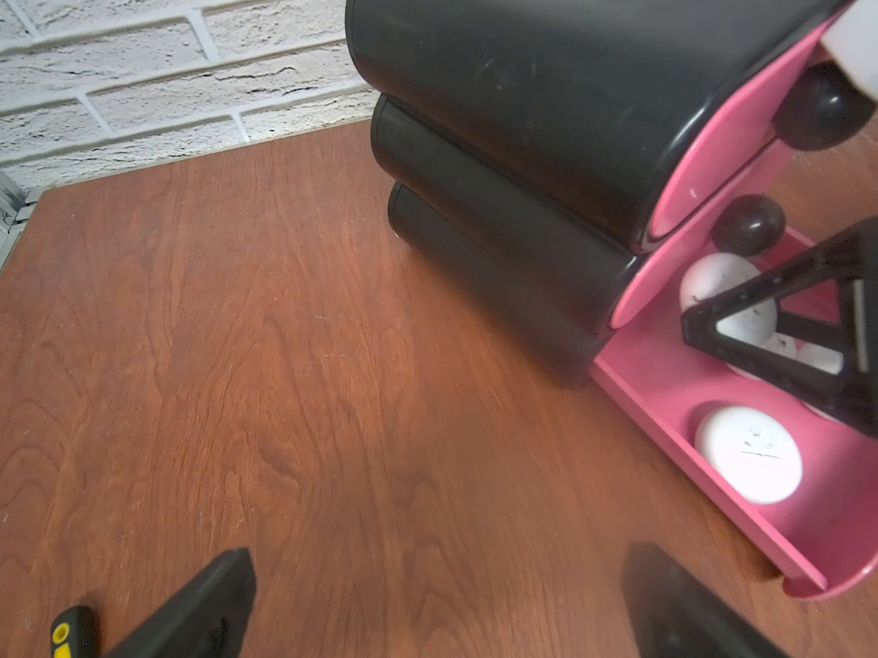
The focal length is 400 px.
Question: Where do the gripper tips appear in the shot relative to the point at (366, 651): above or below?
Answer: Above

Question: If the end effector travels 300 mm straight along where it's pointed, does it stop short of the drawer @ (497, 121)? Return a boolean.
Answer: False

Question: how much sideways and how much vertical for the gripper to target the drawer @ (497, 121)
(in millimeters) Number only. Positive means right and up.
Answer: (+23, +87)

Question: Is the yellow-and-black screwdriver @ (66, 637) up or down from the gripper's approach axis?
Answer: down

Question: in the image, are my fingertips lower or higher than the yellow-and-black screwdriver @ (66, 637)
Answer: Higher

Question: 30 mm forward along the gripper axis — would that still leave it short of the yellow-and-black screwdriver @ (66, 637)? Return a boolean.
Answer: True

